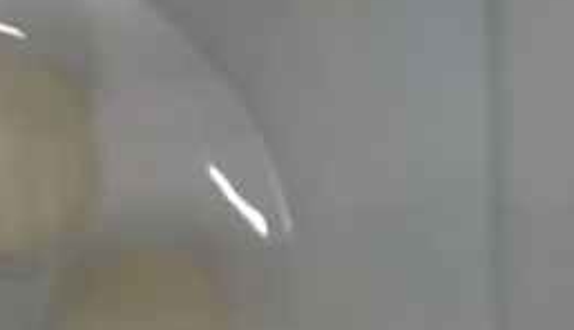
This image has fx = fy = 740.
1. Compute the norm of the vector from point (278, 268) to point (284, 293). Answer in mm.
About 13 millimeters
2. How far is it from point (432, 190) over to point (427, 45)? Answer in mm.
About 85 millimeters
3. Estimate the distance from the camera to point (233, 270). Answer in mm.
About 354 millimeters
4. Guess how far point (195, 92) is from the lens. Answer in mm.
About 338 millimeters
5. In this picture, how far from the camera is point (427, 45)? Answer in mm.
About 464 millimeters
